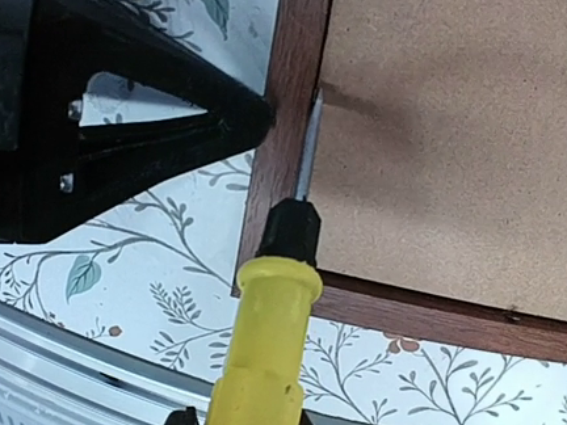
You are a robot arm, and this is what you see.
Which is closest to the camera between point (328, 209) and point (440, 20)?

point (440, 20)

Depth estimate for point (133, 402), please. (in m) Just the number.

0.224

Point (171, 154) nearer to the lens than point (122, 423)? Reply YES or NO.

YES

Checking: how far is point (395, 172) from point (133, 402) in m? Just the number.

0.185

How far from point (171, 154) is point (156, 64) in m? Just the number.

0.031

